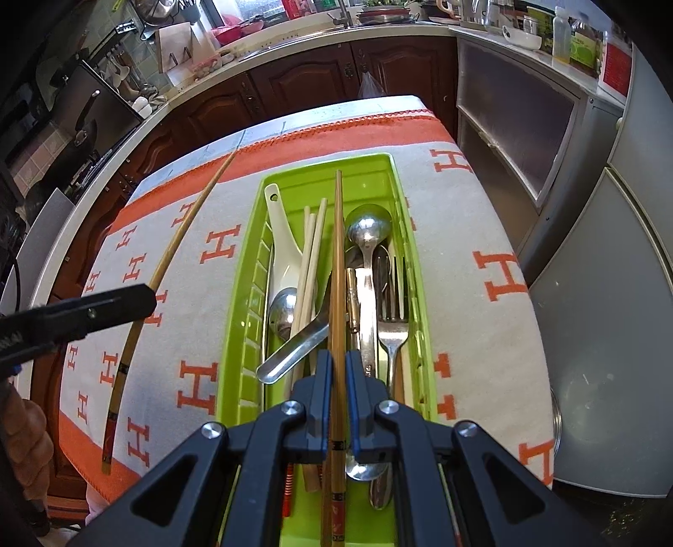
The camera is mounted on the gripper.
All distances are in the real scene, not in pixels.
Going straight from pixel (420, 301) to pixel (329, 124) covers 13 inches.
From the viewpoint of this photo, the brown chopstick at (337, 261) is 6 inches away.
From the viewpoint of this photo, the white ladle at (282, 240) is 8 inches away.
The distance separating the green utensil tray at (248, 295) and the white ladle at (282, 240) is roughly 2 inches.
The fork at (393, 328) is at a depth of 6 inches.
